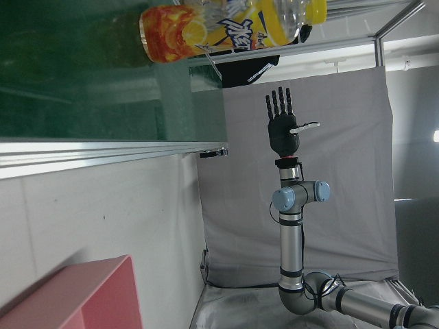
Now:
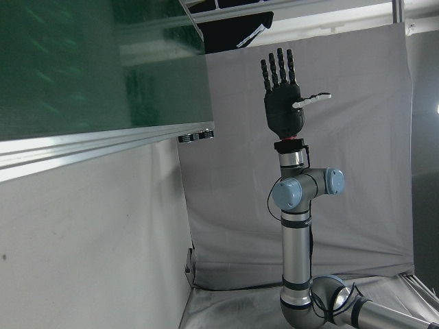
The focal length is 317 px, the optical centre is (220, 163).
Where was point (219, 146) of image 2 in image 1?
[231, 163]
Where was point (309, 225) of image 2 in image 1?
[300, 224]
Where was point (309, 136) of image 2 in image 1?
[307, 157]
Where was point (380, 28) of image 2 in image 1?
[365, 70]
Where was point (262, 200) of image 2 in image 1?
[266, 210]
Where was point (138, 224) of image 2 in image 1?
[169, 218]
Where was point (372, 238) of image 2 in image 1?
[361, 246]
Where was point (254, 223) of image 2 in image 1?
[260, 230]
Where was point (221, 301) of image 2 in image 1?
[230, 294]
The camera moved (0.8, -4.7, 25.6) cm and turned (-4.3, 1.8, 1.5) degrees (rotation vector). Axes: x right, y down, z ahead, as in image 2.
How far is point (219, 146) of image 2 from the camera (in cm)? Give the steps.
In image 1: (231, 163)
Lens distortion: small
Corrected for the turn = (231, 163) rotated by (4.3, -1.8, -1.5) degrees = (221, 139)
Parallax in y = 139 − 146 = -7 px, too small to triangulate
Estimated depth ≈ 131.1 cm
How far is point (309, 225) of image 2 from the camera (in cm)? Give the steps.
In image 1: (300, 224)
Lens distortion: small
Corrected for the turn = (300, 224) rotated by (4.3, -1.8, -1.5) degrees = (290, 197)
Parallax in y = 197 − 225 = -28 px
Pixels from centre = 197 − 163 = 34 px
Depth = (focal length × move down − pixels from centre × move ahead) ÷ parallax = (317 × (-4.7) − 34 × 25.6) ÷ (-28) = (-1489.9 − 870.4) ÷ (-28) = -2360.3 ÷ (-28) = 84.3 cm
